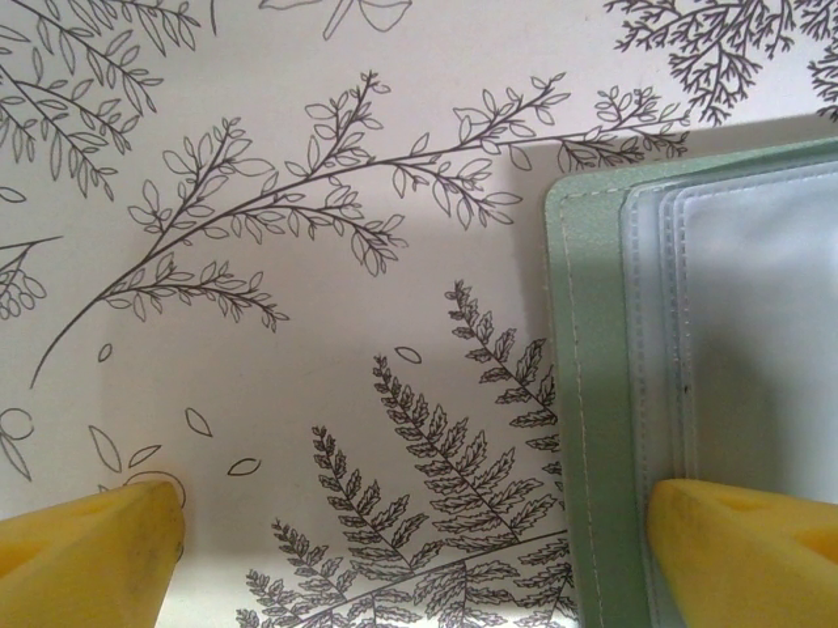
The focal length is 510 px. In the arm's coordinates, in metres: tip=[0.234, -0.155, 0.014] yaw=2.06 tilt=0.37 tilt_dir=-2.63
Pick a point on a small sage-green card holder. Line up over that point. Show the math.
Small sage-green card holder: pixel (694, 267)
Where the gripper would land: (433, 492)
Gap right in the picture ≈ 0.045 m
Gap up in the picture ≈ 0.042 m
Picture right, in the arm's axes = (cos(yaw), sin(yaw)) = (cos(2.06), sin(2.06)) = (-0.470, 0.883)
Picture up, in the arm's axes = (-sin(yaw), cos(yaw)) = (-0.883, -0.470)
Move = gap right × picture right + gap up × picture up = 0.045 × (-0.470, 0.883) + 0.042 × (-0.883, -0.470) = (-0.058, 0.020) m
Target = tip + move = (0.234, -0.155) + (-0.058, 0.020) = (0.176, -0.135) m
Length of the move = √((-0.058)² + 0.020²) = 0.061 m
Lined up already (within 0.02 m)? 0.061 ≥ 0.02, so no
